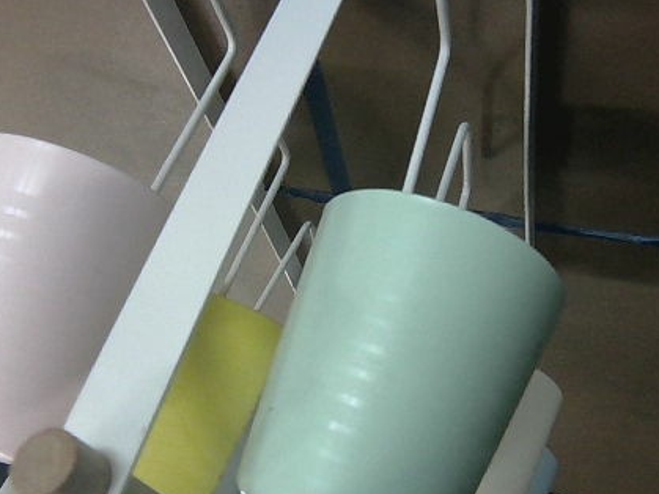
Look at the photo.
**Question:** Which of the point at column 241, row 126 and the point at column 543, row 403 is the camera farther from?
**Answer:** the point at column 543, row 403

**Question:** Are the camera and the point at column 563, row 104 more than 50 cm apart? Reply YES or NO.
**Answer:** NO

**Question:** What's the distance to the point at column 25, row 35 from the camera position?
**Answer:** 30.9 cm

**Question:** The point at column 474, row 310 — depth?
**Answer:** 17.9 cm

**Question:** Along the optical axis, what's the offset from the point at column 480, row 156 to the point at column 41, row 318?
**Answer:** -8.8 cm

